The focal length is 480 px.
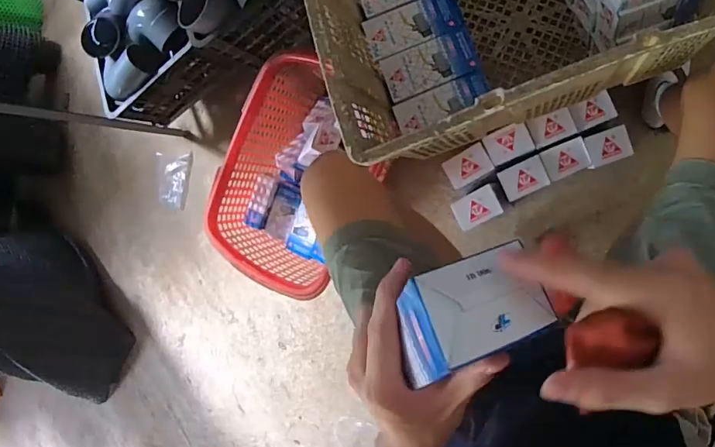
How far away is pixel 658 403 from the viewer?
183mm

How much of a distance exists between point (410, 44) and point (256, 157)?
1.726 ft

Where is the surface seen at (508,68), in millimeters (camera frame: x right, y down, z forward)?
(223, -231, 658)

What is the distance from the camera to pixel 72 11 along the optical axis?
1.380m

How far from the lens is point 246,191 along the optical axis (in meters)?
1.039

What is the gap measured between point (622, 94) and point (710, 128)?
0.482 m

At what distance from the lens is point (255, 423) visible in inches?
48.75

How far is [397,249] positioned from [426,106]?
189mm

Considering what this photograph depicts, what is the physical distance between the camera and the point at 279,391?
47.16 inches

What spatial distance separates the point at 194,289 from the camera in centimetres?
128.7

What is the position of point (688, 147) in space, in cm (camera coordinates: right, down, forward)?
(37.7, -8.5, 44.5)

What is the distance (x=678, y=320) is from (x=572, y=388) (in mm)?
61

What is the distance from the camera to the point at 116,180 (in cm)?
137.6

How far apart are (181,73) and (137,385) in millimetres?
1033

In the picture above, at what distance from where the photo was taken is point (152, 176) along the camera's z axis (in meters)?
1.305

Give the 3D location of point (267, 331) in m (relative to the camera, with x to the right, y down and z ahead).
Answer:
(-0.235, 0.278, 1.198)

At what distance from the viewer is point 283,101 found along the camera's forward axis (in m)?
1.007

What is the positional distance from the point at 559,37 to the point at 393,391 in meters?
0.597
